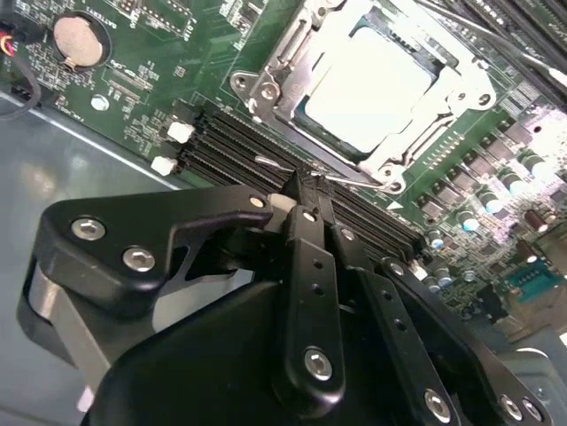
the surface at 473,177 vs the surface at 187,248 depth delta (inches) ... 3
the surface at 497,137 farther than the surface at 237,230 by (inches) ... 2
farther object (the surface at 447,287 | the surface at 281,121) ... surface at 447,287
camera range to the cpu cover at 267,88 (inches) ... 6
